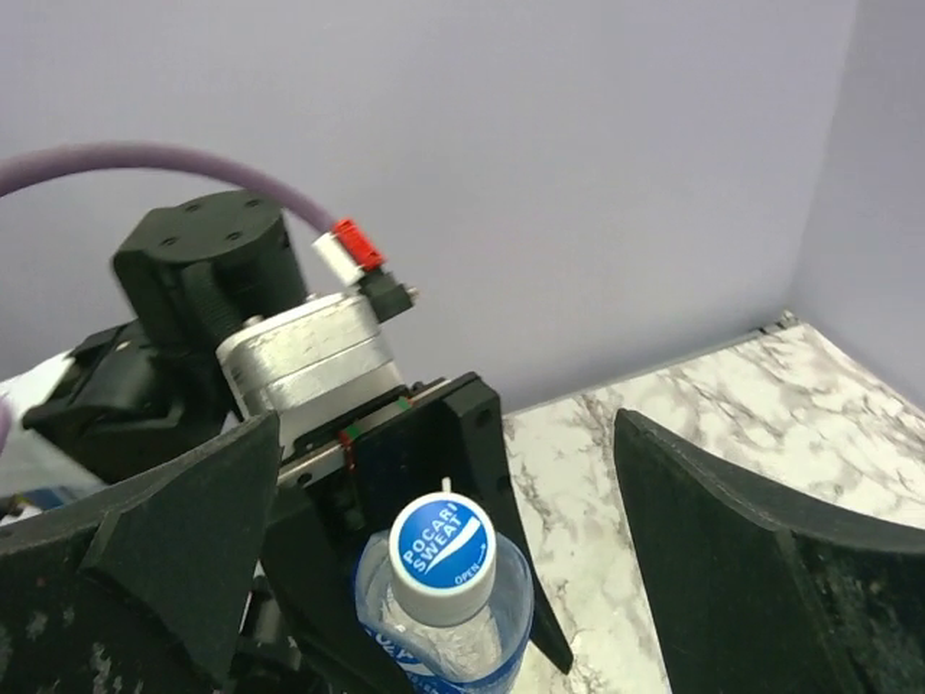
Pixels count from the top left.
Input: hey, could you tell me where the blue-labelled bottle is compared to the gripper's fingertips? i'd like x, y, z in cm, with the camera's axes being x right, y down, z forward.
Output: (-0.1, 4.0, -0.6)
